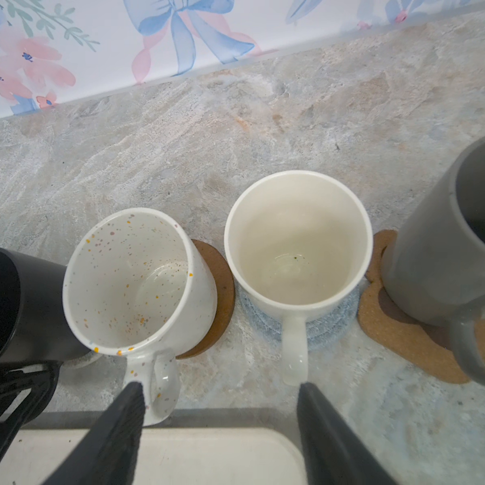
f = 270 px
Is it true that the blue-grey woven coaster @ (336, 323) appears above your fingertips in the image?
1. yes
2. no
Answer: 1.
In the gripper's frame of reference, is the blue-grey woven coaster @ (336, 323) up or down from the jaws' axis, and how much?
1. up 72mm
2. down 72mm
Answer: 2.
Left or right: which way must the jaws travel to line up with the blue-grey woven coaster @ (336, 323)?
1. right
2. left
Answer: 1.
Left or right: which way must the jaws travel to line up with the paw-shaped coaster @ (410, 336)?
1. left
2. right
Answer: 2.
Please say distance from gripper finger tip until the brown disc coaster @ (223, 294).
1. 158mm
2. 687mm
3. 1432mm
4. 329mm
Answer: 1.
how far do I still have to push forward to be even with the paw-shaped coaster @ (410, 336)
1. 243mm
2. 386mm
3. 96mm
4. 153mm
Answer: 3.
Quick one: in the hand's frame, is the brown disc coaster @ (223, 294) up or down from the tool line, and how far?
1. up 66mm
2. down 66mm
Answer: 2.
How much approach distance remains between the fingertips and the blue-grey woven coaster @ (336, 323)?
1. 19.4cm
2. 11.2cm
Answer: 2.
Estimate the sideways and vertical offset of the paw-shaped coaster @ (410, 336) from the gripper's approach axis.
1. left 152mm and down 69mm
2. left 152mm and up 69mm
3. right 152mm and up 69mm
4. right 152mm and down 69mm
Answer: 4.
